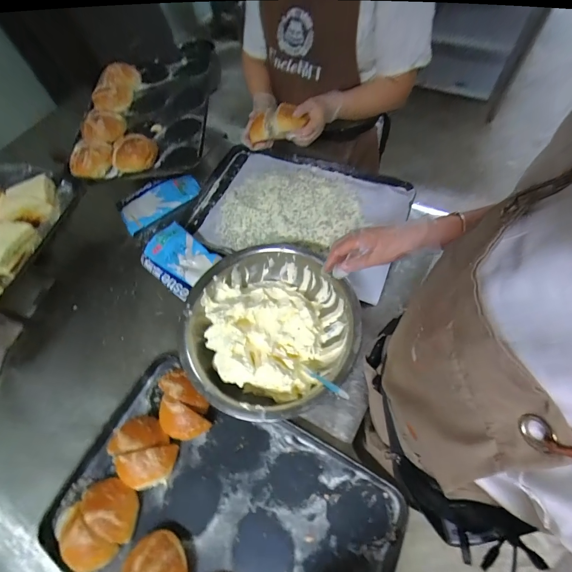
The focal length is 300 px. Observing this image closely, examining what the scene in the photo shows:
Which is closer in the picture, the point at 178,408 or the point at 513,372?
the point at 513,372

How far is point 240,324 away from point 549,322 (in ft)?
1.771

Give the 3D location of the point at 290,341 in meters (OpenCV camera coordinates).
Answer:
(0.009, 0.121, 0.671)

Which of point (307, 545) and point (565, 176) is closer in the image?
point (565, 176)

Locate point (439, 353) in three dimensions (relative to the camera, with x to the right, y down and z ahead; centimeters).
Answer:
(13.9, 6.1, 27.6)

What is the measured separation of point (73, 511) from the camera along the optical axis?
57.4 centimetres

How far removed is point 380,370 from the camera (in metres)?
0.531

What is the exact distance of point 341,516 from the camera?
1.817 ft

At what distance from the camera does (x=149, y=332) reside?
772mm

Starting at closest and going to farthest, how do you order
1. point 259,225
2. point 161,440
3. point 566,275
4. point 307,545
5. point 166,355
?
point 566,275
point 307,545
point 161,440
point 166,355
point 259,225

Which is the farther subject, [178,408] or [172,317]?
[172,317]

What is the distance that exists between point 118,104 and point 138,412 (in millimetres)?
942

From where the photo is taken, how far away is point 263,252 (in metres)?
0.725

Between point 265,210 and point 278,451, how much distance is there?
24.67 inches

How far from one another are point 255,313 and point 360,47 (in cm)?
63.8

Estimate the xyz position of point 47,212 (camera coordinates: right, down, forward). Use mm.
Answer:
(-576, -178, 735)

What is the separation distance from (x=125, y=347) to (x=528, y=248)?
81.5 cm

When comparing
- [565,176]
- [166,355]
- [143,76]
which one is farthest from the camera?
[143,76]

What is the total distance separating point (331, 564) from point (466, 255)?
56.2 cm

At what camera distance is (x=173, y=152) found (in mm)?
835

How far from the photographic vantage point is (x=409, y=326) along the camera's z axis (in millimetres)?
384

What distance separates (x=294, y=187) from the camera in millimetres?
915

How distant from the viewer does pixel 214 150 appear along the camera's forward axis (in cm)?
104.3
